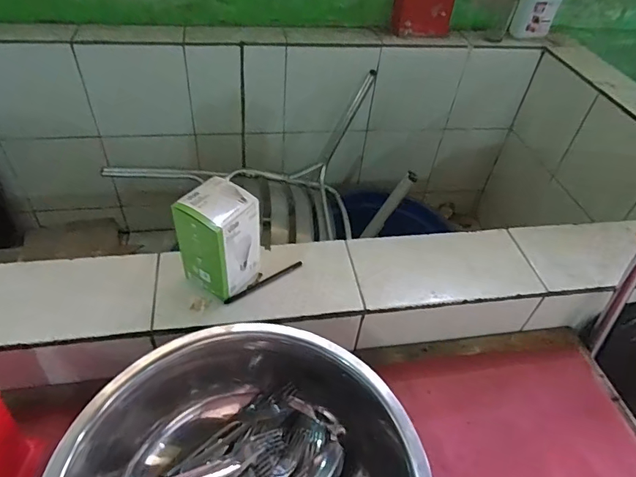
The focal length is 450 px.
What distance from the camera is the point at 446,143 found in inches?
74.64

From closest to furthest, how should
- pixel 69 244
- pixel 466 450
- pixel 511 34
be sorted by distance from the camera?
pixel 466 450, pixel 511 34, pixel 69 244

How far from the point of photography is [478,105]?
1.754 m

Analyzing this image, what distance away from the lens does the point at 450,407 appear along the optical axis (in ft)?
2.165

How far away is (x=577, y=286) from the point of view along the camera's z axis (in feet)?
2.376

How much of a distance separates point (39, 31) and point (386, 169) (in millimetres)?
1212

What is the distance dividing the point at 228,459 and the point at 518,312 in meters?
0.507

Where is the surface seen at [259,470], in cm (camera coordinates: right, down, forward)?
(-7.6, 30.0, 57.6)

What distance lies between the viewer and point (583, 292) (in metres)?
0.727

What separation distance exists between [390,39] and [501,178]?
0.718 meters

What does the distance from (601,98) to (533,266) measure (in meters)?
0.859

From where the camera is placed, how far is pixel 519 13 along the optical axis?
1.469 m

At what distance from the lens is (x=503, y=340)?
0.763 m

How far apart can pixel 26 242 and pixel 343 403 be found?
155.7 centimetres

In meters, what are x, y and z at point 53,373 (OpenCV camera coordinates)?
(-0.388, 0.198, 0.655)

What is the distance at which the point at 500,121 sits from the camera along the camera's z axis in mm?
1729

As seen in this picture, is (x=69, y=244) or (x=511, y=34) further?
(x=69, y=244)

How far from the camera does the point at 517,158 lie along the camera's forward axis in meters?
1.700

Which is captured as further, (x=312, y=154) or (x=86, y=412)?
(x=312, y=154)

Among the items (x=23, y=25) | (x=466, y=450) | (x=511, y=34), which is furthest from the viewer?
(x=511, y=34)

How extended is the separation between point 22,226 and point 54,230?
11.7cm

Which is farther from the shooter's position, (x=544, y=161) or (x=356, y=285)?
(x=544, y=161)

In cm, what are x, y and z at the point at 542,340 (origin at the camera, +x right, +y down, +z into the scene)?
(38.1, 17.3, 75.8)
